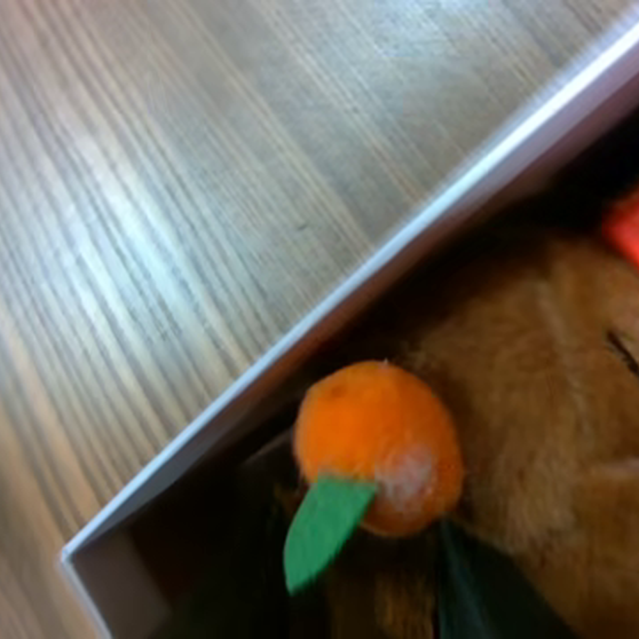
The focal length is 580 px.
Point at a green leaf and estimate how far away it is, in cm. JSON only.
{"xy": [329, 515], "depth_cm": 7.1}
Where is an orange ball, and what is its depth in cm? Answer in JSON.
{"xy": [377, 435], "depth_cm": 7.3}
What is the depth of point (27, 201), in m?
0.204
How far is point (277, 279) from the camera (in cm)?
17.4
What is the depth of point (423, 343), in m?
0.092
